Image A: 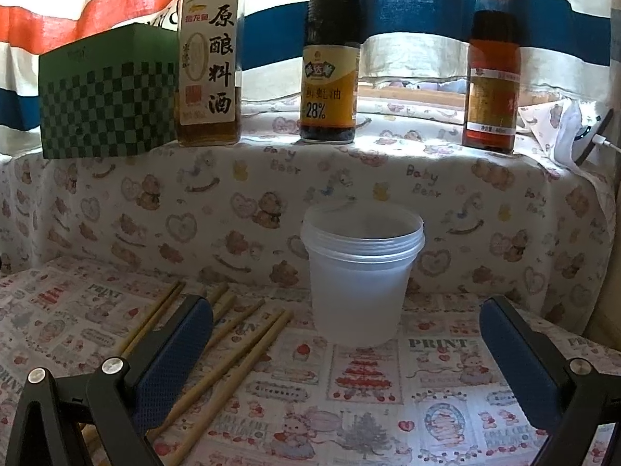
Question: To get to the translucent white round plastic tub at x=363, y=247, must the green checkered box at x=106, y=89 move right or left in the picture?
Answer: right

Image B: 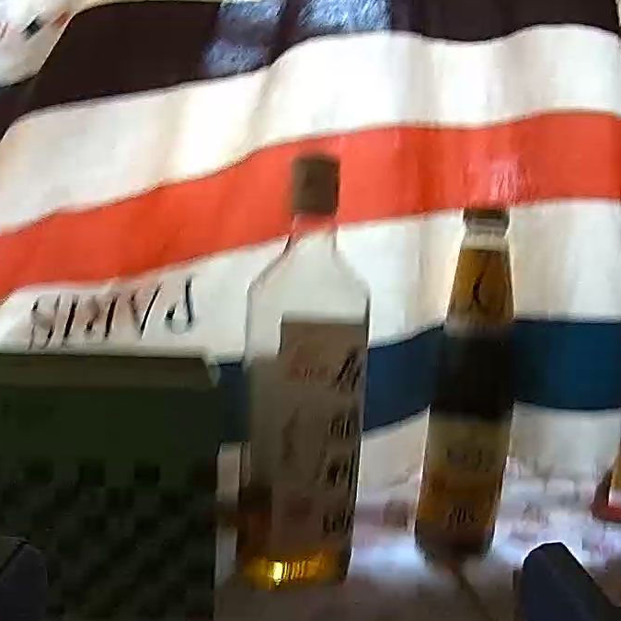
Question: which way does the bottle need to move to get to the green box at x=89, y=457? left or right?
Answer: left

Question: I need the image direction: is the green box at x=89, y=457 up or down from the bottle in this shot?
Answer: down

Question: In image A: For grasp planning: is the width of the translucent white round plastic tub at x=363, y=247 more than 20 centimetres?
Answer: no

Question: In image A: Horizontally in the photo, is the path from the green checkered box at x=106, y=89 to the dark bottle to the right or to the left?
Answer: right

